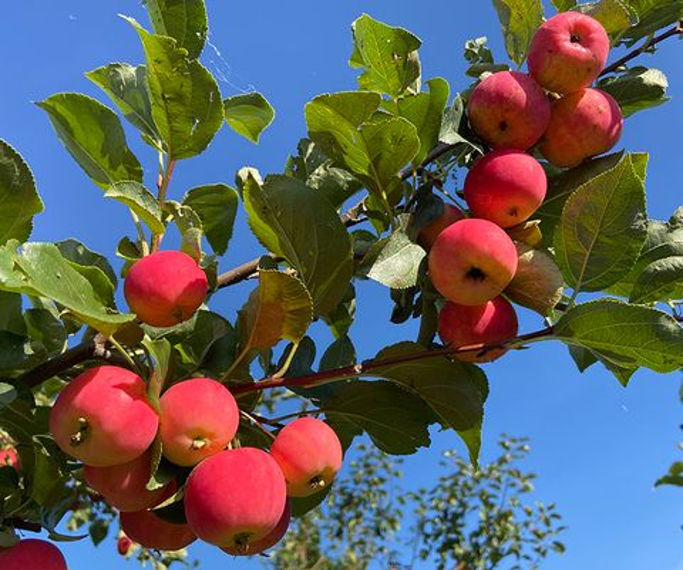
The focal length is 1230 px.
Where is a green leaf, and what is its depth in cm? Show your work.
Pixel: (302, 235)
Opposite edges: (251, 171), (345, 293)
Size in the image = sqrt((345 - 251)**2 + (293 - 171)**2) = 154 px
Physical size ~ 8.0 cm
Distance = focal length * physical size / size in the image = 1230 * 8.0 / 154 = 63.9 cm
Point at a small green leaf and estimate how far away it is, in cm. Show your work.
Pixel: (179, 95)
Opposite edges: (131, 19), (201, 151)
Size in the image = sqrt((201 - 131)**2 + (151 - 19)**2) = 149 px
Physical size ~ 8.1 cm
Distance = focal length * physical size / size in the image = 1230 * 8.1 / 149 = 66.9 cm
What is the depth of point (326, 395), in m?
0.69
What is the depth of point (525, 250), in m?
0.65
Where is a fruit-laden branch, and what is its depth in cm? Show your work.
Pixel: (386, 361)
Opposite edges: (232, 393), (551, 333)
Size in the image = sqrt((551 - 232)**2 + (393 - 333)**2) = 325 px
Physical size ~ 16.9 cm
Distance = focal length * physical size / size in the image = 1230 * 16.9 / 325 = 64.0 cm
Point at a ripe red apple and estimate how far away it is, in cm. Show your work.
Pixel: (104, 417)
Opposite edges: (50, 425), (152, 410)
Size in the image = sqrt((152 - 50)**2 + (425 - 410)**2) = 103 px
Physical size ~ 4.8 cm
Distance = focal length * physical size / size in the image = 1230 * 4.8 / 103 = 57.3 cm
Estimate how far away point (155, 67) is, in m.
0.65
